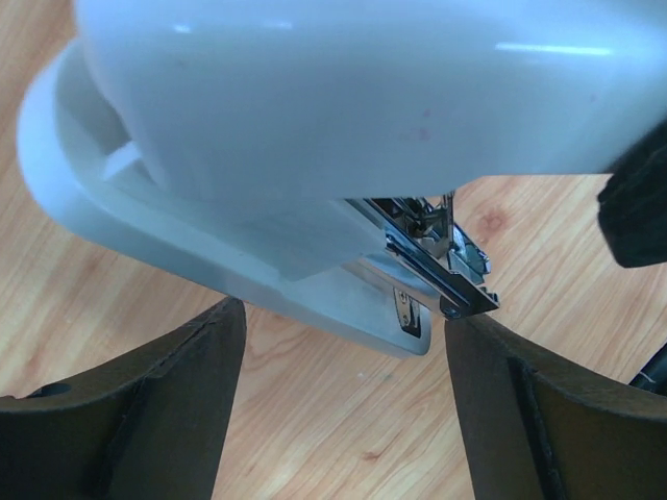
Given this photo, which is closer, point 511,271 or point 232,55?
point 232,55

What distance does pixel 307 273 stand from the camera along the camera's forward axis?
2.88 inches

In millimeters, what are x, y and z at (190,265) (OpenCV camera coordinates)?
(-19, 2, 62)

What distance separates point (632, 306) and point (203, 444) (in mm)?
212

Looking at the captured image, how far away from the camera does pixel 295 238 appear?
0.215ft

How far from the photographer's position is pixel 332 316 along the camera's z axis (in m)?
0.084

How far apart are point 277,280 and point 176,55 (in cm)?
4.1

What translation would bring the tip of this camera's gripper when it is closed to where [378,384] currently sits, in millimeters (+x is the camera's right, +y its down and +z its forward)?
(19, 47, 71)

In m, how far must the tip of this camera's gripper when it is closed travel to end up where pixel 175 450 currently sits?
0.073

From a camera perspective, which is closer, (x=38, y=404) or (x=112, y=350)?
(x=38, y=404)

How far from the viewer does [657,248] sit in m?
0.046

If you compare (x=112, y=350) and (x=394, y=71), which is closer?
(x=394, y=71)

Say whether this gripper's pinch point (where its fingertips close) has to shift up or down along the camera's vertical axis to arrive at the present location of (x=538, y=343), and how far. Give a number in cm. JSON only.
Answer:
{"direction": "down", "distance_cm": 2.7}

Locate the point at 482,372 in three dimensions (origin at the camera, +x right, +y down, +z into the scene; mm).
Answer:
(35, 29, 106)

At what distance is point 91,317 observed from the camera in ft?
0.677

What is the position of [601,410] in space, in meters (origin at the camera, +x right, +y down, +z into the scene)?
(0.037, 0.022, 0.060)

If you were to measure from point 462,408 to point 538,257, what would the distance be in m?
0.114

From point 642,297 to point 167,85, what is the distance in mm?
248

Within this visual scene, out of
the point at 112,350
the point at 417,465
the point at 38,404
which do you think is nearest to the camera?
the point at 38,404

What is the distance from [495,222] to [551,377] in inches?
5.28

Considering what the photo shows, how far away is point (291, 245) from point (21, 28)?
18.5cm

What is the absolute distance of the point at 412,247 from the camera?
79 mm

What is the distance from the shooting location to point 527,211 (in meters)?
0.205

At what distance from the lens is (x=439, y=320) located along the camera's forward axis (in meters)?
0.214

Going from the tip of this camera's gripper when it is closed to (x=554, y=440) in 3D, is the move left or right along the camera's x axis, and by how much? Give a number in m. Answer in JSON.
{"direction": "right", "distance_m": 0.031}

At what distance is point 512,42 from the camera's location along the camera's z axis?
3.6 centimetres

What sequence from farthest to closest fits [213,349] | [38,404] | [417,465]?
[417,465] > [213,349] > [38,404]
